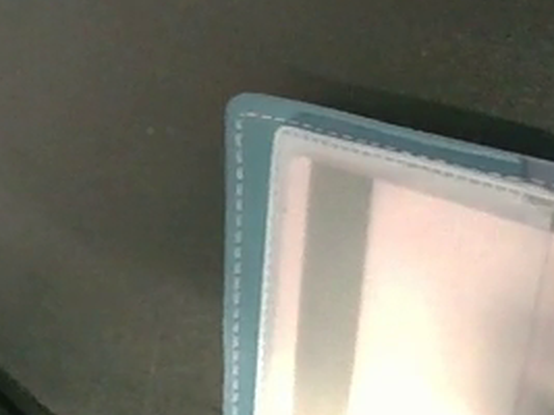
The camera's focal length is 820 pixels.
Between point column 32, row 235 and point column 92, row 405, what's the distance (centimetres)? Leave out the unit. 4.8
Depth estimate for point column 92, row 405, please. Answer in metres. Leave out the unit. 0.216
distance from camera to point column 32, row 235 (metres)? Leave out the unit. 0.228
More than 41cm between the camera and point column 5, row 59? No
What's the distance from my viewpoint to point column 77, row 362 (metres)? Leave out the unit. 0.218
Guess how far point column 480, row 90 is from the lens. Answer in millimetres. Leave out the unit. 116
